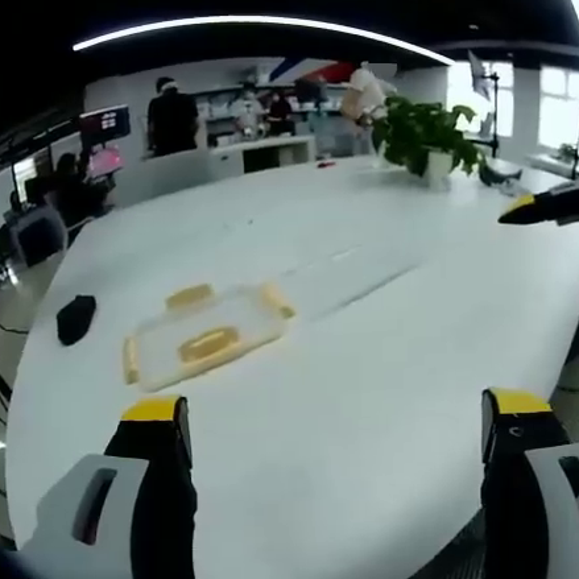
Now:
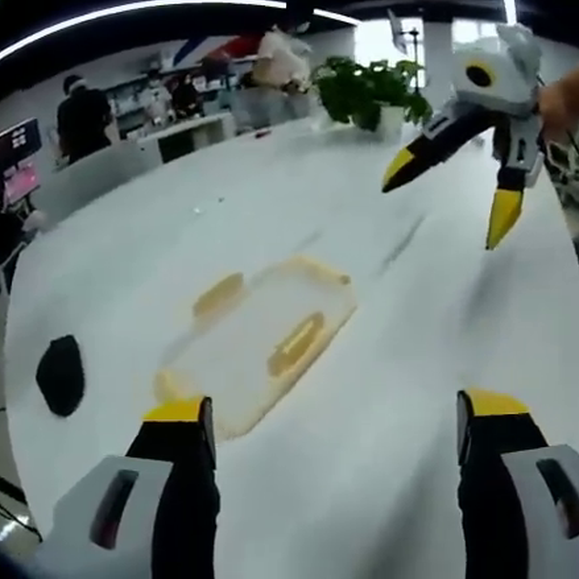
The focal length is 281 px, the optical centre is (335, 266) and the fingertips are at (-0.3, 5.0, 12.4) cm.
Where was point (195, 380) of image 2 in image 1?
[147, 350]
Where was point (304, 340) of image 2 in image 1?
[211, 344]
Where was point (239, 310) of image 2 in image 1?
[203, 313]
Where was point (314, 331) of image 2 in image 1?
[225, 340]
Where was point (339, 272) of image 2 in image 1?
[284, 304]
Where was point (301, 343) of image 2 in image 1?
[208, 345]
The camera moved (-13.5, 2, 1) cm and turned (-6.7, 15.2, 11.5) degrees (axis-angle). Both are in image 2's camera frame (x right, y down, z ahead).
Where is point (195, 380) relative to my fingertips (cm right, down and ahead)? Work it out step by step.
Same point in image 1: (147, 350)
Lens distortion: too large to triangulate
Depth by eye ≈ 19.3 cm
Right of the camera ≈ -11.4 cm
Down from the camera ≈ 9.2 cm
Offset = (right, down, depth) - fingertips = (-11.4, 9.2, 19.3) - (-0.3, 5.0, 12.4) = (-11.1, 4.2, 6.9) cm
Is that point where the fingertips would close? no
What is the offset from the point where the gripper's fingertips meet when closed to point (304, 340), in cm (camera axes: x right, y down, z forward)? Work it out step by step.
Same point in image 1: (211, 344)
Lens distortion: too large to triangulate
Depth by eye ≈ 19.4 cm
Right of the camera ≈ -2.3 cm
Down from the camera ≈ 5.3 cm
Offset = (right, down, depth) - fingertips = (-2.3, 5.3, 19.4) - (-0.3, 5.0, 12.4) = (-2.0, 0.3, 7.0) cm
Is that point where the fingertips would close? no
